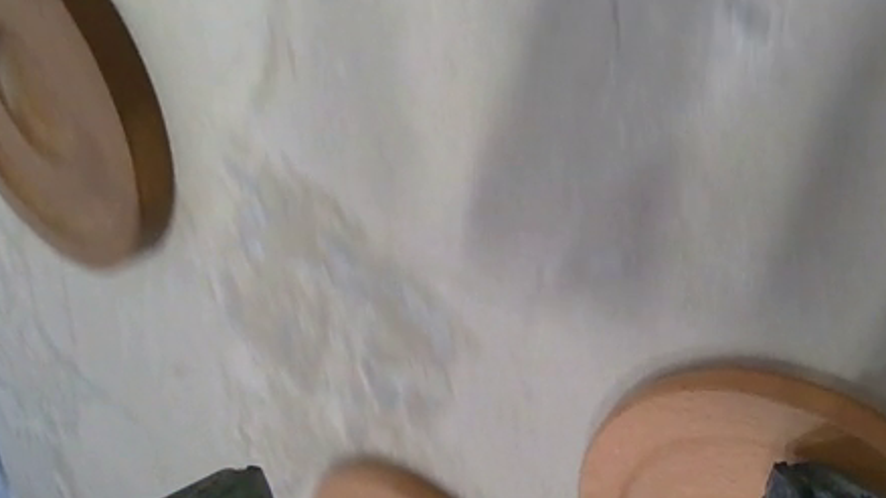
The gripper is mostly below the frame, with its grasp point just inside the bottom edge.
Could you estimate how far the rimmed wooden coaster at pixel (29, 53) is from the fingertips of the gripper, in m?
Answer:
0.195 m
